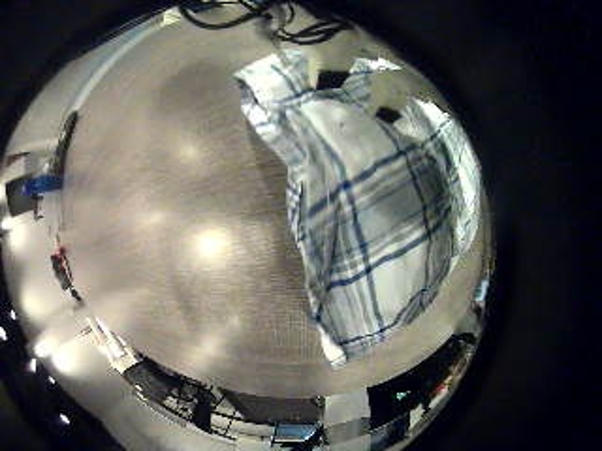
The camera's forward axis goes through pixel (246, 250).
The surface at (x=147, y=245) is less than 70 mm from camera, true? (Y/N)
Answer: N.
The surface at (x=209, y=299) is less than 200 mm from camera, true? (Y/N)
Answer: Y.
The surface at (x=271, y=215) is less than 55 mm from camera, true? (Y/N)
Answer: N.
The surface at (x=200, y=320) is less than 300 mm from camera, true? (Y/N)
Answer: Y.
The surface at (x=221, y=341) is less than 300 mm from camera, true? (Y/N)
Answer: Y.
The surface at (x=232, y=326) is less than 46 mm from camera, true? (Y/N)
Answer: N.
